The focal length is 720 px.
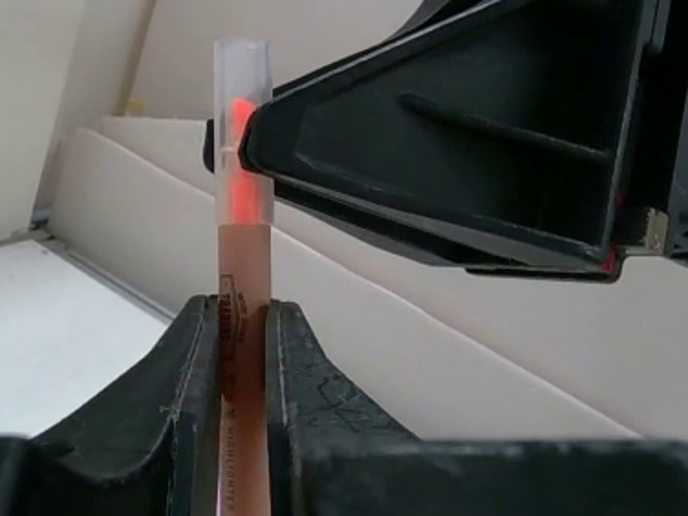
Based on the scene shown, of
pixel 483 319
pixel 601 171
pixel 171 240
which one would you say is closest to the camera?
pixel 601 171

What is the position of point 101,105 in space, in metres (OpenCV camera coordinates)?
(-0.349, -0.220, 0.998)

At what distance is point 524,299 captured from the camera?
0.809m

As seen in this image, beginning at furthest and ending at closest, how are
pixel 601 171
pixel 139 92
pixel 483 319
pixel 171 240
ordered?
1. pixel 139 92
2. pixel 171 240
3. pixel 483 319
4. pixel 601 171

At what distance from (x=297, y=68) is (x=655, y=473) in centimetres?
93.9

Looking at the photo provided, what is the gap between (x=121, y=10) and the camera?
3.090ft

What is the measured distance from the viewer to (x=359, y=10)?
88.7 centimetres

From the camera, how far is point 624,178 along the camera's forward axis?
169mm

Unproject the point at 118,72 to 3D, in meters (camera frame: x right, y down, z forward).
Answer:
(-0.326, -0.268, 1.000)

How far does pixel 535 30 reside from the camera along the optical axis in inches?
6.59

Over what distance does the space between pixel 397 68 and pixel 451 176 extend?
1.01 inches

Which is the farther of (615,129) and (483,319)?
(483,319)

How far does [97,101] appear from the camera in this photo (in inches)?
38.99

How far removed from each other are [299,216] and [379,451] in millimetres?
846

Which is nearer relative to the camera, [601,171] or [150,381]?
[150,381]

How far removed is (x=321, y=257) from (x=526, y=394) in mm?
278

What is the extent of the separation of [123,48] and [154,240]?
0.942 feet

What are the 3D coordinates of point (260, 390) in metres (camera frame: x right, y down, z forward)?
(-0.016, 0.025, 0.134)

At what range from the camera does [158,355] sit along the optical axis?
4.24 inches

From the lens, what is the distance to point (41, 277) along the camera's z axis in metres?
0.844

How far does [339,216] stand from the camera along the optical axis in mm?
172

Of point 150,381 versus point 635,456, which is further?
point 150,381

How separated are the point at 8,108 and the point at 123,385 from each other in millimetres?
811
